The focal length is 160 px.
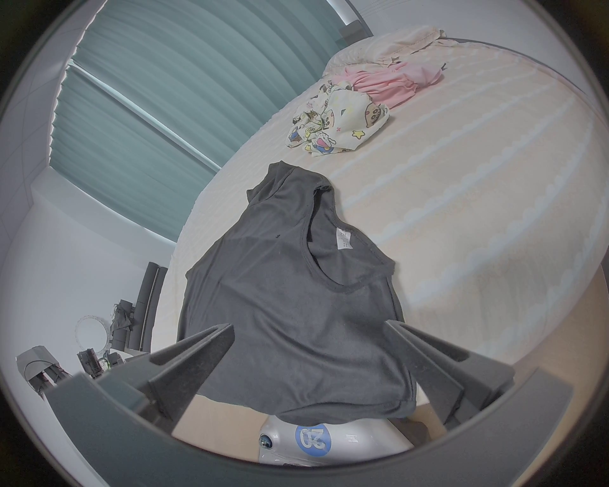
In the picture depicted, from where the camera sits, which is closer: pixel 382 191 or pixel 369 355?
pixel 369 355

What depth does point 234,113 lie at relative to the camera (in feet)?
3.793

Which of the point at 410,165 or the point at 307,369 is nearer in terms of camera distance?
the point at 307,369

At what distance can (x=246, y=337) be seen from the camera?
23.5 centimetres

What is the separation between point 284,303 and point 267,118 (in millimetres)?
1636

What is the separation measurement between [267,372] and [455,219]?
294 millimetres

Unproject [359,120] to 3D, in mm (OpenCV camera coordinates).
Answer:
(95, -212, 236)

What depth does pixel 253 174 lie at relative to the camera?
22.38 inches

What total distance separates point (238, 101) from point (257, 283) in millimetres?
1602

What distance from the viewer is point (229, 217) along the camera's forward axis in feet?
1.718

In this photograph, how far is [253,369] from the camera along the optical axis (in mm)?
201

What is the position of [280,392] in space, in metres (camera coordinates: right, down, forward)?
(-0.031, 0.189, 0.163)

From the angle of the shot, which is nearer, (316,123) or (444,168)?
(444,168)

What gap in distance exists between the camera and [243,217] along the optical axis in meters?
0.411

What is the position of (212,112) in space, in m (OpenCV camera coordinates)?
(-0.814, -1.161, 1.096)

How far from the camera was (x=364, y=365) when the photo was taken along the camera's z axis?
131 mm

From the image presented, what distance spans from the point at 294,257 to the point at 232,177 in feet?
2.381

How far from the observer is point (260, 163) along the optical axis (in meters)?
0.581

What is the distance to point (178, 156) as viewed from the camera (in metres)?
1.307

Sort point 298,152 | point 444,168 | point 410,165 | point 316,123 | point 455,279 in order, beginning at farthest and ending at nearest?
1. point 298,152
2. point 316,123
3. point 410,165
4. point 444,168
5. point 455,279

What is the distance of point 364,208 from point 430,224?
0.287 feet

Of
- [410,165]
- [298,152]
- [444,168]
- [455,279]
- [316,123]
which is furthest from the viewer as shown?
[298,152]

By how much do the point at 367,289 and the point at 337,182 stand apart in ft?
0.612
